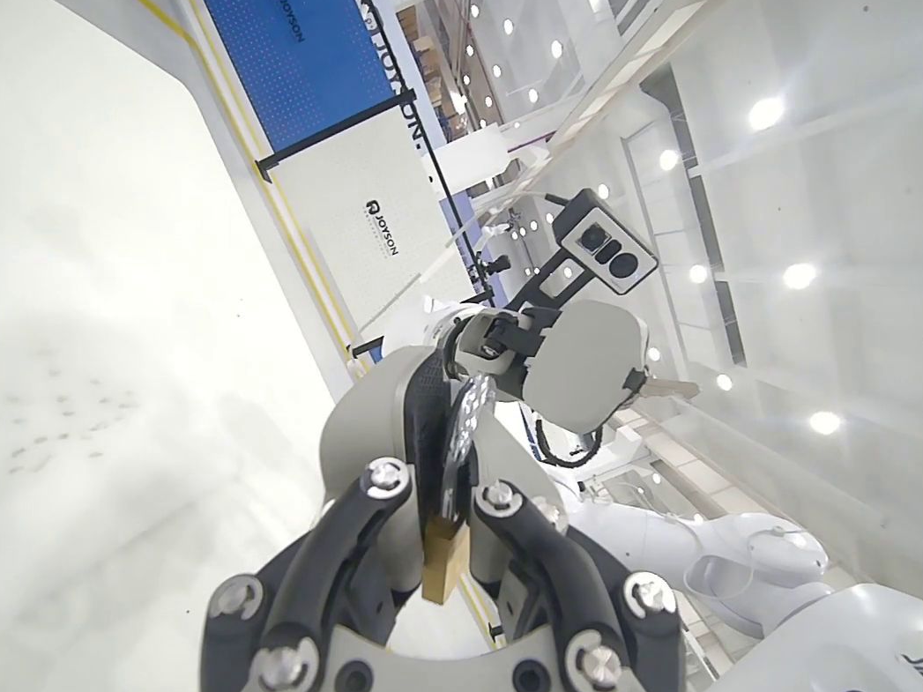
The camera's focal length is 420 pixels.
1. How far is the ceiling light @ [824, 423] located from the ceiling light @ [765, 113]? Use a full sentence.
The direct distance between the ceiling light @ [824, 423] and the ceiling light @ [765, 113] works out to 323.0 cm.
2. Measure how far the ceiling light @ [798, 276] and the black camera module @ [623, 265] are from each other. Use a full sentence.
The direct distance between the ceiling light @ [798, 276] and the black camera module @ [623, 265] works out to 516.7 cm.
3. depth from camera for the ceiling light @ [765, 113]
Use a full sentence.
Seen from the camera, the ceiling light @ [765, 113] lies at a depth of 375.4 cm.
